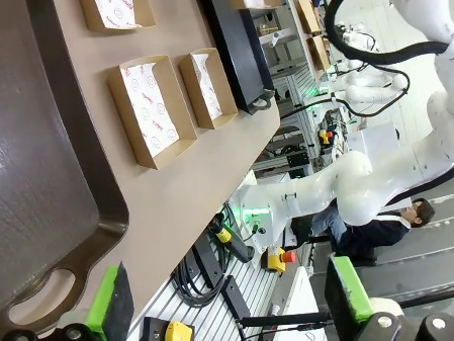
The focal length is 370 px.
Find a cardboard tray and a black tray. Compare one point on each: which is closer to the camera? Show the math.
Cardboard tray: at (163, 70), depth ≈ 55.4 cm
Black tray: at (21, 201), depth ≈ 29.2 cm
Compare the depths: 29.2 < 55.4
Answer: black tray
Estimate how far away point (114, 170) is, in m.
0.427
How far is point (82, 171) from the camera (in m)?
0.374
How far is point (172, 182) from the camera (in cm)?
53.6
